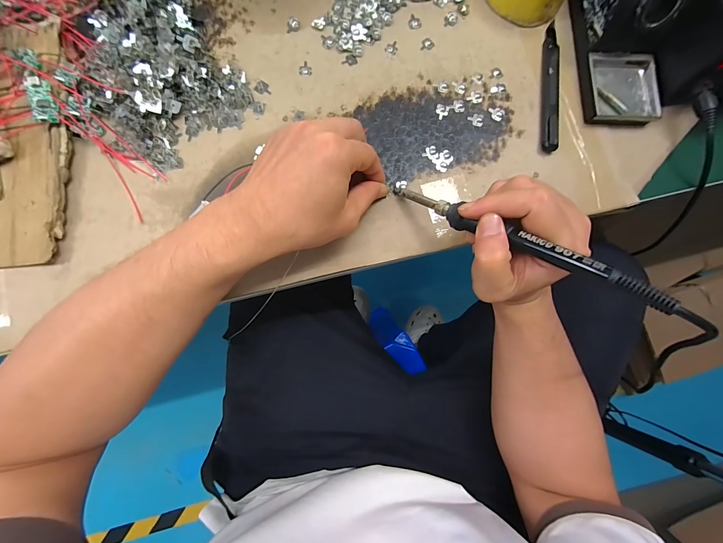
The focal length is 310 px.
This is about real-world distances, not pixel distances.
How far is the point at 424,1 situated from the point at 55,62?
1.157ft

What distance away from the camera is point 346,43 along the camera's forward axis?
0.31 m

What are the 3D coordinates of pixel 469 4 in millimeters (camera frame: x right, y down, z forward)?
(112, -278, 318)

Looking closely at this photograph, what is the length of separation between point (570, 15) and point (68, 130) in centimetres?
50.5

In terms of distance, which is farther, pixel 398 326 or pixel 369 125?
pixel 398 326

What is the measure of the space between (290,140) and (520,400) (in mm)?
309

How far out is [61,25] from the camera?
0.913 ft

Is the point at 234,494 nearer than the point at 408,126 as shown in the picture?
No

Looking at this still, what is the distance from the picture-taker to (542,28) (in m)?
0.32

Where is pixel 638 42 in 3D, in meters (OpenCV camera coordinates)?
(0.267, -0.219, 0.294)

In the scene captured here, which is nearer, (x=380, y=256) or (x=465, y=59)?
(x=380, y=256)

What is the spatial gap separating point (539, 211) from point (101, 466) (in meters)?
1.25

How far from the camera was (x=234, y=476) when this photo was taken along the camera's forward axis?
1.221ft

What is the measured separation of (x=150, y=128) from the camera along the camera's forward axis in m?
0.28

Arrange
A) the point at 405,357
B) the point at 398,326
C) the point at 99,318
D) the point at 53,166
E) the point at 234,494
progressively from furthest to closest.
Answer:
the point at 398,326 → the point at 405,357 → the point at 234,494 → the point at 53,166 → the point at 99,318

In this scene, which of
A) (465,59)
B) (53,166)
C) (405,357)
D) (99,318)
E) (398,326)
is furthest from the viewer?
(398,326)

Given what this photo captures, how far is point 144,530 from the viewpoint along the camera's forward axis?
0.90 metres

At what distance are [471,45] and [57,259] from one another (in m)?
0.44

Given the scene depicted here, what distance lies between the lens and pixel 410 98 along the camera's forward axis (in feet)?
1.00

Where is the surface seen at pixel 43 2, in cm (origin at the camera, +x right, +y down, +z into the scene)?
(-29.1, -24.6, 28.1)

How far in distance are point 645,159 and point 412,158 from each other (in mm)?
242

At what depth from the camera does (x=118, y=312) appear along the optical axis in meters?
0.20

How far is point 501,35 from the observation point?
319 mm
